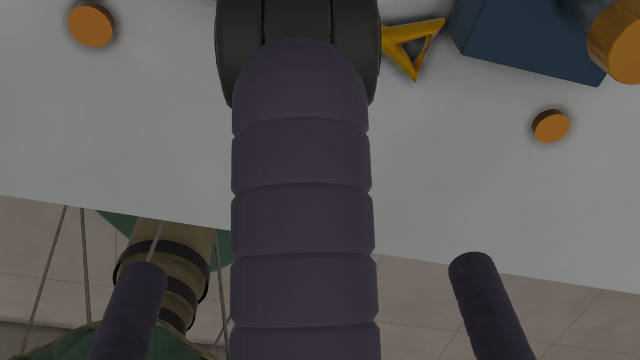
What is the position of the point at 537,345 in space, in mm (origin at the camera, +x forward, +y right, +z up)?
(1890, 829, -631)

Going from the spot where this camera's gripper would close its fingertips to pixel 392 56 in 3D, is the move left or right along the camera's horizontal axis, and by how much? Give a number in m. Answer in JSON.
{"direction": "right", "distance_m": 0.053}

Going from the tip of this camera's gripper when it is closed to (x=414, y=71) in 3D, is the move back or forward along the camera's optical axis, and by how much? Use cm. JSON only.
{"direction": "forward", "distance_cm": 21.1}

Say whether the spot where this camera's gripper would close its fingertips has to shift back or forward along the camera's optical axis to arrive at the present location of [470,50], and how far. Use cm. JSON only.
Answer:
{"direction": "forward", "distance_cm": 17.5}

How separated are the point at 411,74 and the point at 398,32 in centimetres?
3.2

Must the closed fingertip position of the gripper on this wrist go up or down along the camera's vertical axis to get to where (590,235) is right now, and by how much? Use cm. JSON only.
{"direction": "down", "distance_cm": 4.8}

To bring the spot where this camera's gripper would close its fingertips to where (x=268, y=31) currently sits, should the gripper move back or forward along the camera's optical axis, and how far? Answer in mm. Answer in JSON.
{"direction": "back", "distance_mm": 85}

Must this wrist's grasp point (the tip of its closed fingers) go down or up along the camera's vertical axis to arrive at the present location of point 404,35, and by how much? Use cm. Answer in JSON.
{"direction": "up", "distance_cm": 10.0}

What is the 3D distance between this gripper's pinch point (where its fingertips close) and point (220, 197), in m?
0.30

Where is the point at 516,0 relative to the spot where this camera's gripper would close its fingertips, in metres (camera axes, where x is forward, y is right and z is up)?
(0.156, 0.118, 0.110)

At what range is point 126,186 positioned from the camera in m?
0.41

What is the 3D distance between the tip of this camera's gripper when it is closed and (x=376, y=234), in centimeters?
33.3

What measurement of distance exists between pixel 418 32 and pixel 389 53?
0.076 feet

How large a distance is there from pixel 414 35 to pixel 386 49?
0.066 ft

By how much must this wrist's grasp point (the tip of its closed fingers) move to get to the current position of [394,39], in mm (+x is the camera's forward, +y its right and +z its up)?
(195, 53, 98)

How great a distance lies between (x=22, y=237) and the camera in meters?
1.44

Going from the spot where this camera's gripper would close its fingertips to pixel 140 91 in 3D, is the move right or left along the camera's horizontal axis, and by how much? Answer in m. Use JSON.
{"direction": "left", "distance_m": 0.127}

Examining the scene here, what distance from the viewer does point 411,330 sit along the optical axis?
179.9 centimetres

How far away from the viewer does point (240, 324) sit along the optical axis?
43mm

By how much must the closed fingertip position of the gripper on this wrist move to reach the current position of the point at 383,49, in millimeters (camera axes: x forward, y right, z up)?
(201, 46, 93)
